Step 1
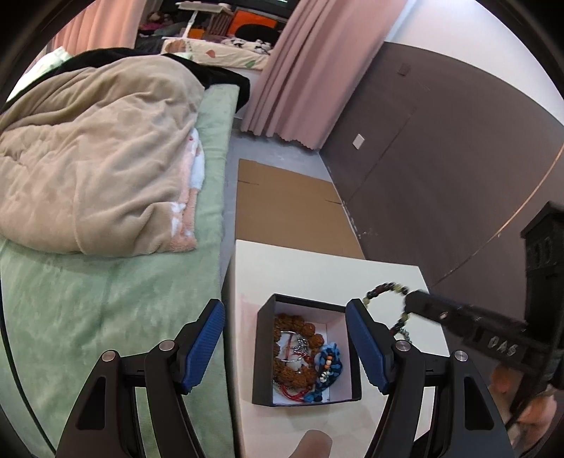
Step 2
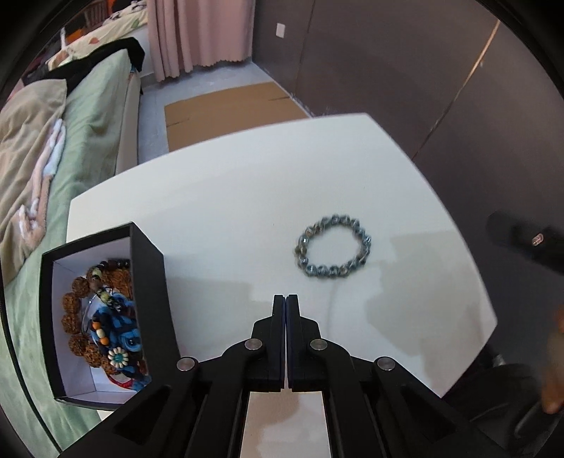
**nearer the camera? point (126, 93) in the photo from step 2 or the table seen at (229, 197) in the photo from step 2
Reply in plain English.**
Pretty sure it's the table seen at (229, 197) in the photo from step 2.

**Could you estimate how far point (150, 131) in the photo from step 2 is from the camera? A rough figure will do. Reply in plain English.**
Roughly 32 inches.

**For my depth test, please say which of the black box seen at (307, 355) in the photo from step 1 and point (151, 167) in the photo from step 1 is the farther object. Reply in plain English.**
Probably point (151, 167) in the photo from step 1.

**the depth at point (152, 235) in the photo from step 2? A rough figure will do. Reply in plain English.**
Somewhere near 7 inches.

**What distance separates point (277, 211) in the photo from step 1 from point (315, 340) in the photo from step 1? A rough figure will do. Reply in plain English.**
Somewhere around 36 inches.

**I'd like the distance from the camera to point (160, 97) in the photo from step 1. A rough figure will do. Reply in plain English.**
Close to 14 inches.

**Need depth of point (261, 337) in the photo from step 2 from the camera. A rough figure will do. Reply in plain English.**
Approximately 3 inches.

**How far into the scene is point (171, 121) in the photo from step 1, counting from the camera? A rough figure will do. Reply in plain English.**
It's about 15 inches away.

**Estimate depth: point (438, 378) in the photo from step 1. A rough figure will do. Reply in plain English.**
Approximately 2 inches.

